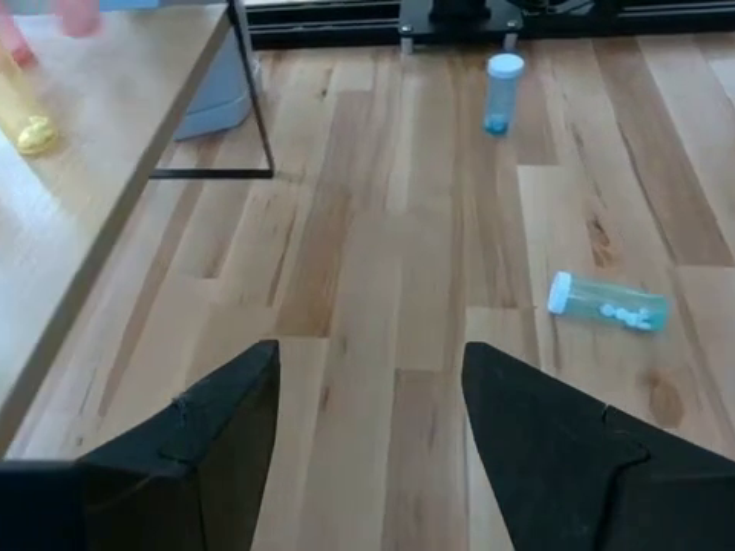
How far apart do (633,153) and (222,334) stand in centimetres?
35.4

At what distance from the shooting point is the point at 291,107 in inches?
19.34

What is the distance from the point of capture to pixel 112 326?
0.343 meters

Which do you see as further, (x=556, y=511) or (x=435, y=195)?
(x=435, y=195)

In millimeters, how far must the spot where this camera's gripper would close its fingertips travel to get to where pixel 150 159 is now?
178

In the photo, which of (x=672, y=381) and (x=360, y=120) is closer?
(x=672, y=381)

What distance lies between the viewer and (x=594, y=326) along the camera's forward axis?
1.051ft

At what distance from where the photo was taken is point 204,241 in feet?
1.273

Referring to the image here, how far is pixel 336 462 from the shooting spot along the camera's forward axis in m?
0.277

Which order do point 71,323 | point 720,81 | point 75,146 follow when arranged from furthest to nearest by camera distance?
1. point 720,81
2. point 75,146
3. point 71,323

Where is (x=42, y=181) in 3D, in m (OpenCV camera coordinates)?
(-0.150, -0.043, 0.218)

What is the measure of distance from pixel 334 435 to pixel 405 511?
5.7cm

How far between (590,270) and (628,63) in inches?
10.56

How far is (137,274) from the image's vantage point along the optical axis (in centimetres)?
37.1

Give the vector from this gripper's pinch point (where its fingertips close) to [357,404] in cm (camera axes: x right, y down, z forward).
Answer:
(-0.9, 5.8, 18.8)

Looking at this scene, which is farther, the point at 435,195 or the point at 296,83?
the point at 296,83

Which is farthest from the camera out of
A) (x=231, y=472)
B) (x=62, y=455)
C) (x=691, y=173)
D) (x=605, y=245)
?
(x=691, y=173)

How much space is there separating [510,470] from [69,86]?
11.74 inches

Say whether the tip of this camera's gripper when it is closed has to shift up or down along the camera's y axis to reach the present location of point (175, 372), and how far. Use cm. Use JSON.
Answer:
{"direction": "down", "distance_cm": 4.4}

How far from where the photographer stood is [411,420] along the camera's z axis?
0.953 ft

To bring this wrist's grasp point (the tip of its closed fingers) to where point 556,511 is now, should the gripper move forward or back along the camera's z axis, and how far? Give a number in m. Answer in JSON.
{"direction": "back", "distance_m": 0.036}

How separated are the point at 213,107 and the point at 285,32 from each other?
0.528 feet

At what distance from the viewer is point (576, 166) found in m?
0.412

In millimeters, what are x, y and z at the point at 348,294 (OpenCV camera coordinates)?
(-14, 13, 347)

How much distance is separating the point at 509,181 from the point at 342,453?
252 millimetres

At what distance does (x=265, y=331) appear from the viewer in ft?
1.094

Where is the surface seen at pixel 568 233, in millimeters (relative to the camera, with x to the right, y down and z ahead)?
(145, -30, 369)
